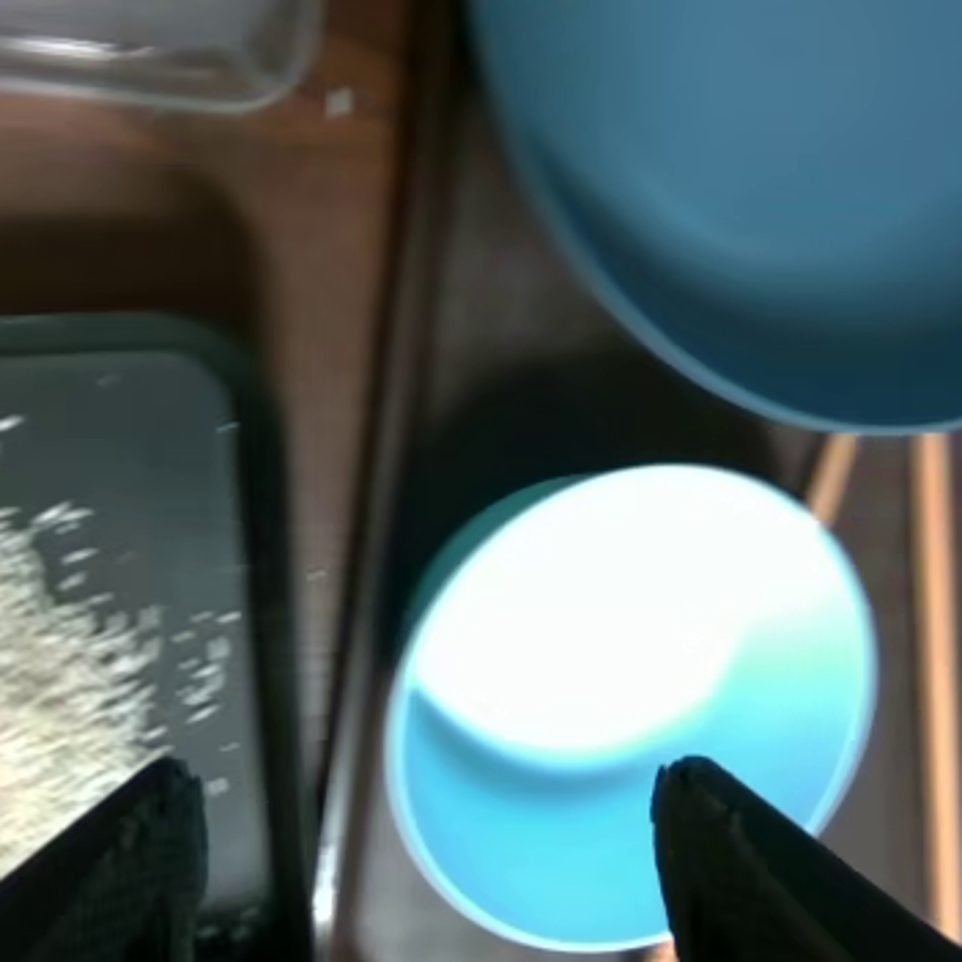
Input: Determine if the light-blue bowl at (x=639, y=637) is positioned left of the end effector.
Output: No
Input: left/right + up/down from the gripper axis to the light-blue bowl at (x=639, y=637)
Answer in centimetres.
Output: Right: 6.1 centimetres, down: 7.3 centimetres
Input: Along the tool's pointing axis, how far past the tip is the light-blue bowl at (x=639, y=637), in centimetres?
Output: Approx. 13.3 centimetres
